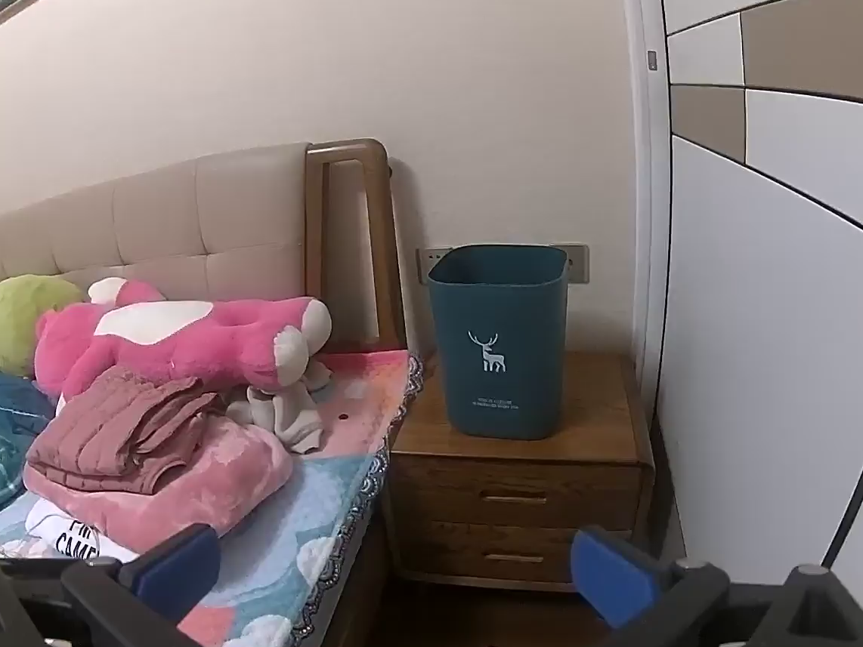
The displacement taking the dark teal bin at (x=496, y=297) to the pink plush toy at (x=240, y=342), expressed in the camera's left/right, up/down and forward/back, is 40.8cm to the left, 5.1cm down and 11.9cm forward.
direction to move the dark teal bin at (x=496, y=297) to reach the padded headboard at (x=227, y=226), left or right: left
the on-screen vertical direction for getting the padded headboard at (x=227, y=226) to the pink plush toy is down
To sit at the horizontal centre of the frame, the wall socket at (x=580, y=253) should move left.
